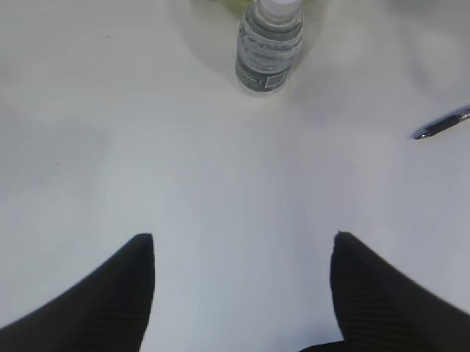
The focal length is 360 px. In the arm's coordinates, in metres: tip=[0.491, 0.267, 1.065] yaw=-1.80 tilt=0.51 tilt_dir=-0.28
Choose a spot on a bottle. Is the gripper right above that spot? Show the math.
Bottle: pixel (272, 25)
Spot straight below the gripper: (231, 229)
Offset right in the picture ~ 0.028 m
Offset up in the picture ~ 0.165 m
Picture right, in the arm's axes = (cos(yaw), sin(yaw)) = (cos(-1.80), sin(-1.80)) = (-0.227, -0.974)
Picture up, in the arm's axes = (-sin(yaw), cos(yaw)) = (0.974, -0.227)
Move = offset right * picture right + offset up * picture up = 0.028 * (-0.227, -0.974) + 0.165 * (0.974, -0.227) = (0.154, -0.065) m
Goal = tip + move = (0.491, 0.267) + (0.154, -0.065) = (0.645, 0.202) m
Distance to move = sqrt(0.154**2 + (-0.065)**2) = 0.167 m
Lined up (within 0.02 m)? 0.167 >= 0.02, so no
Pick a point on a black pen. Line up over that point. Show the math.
Black pen: pixel (439, 125)
Spot straight below the gripper: (231, 229)
Offset right in the picture ~ 0.241 m
Offset up in the picture ~ 0.122 m
Picture right, in the arm's axes = (cos(yaw), sin(yaw)) = (cos(-1.80), sin(-1.80)) = (-0.227, -0.974)
Picture up, in the arm's axes = (-sin(yaw), cos(yaw)) = (0.974, -0.227)
Move = offset right * picture right + offset up * picture up = 0.241 * (-0.227, -0.974) + 0.122 * (0.974, -0.227) = (0.064, -0.262) m
Goal = tip + move = (0.491, 0.267) + (0.064, -0.262) = (0.555, 0.005) m
Distance to move = sqrt(0.064**2 + (-0.262)**2) = 0.270 m
Lined up to begin with (within 0.02 m)? 0.270 >= 0.02, so no
